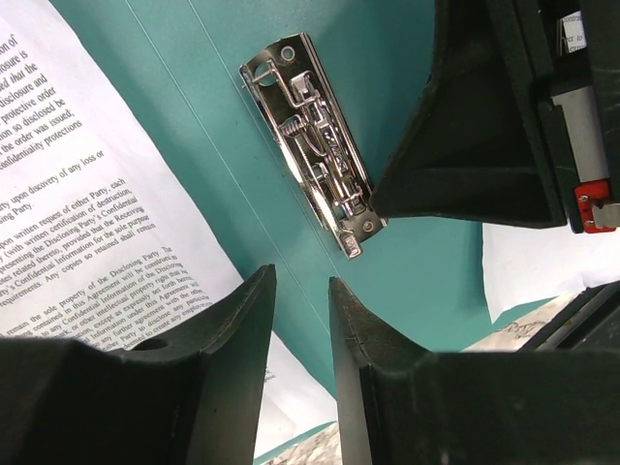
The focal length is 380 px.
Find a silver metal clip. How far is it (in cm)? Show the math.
Pixel: (285, 79)
Endpoints: (270, 46), (366, 238)
Size in the image = √((366 - 270)² + (238 - 46)²) = 215 px
Physical size ≈ 9.8 cm
Depth = focal length × physical size / size in the image = 380 × 9.8 / 215 = 17.3 cm
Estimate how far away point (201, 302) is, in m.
0.187
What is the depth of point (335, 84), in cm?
16.5
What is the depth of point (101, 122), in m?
0.151
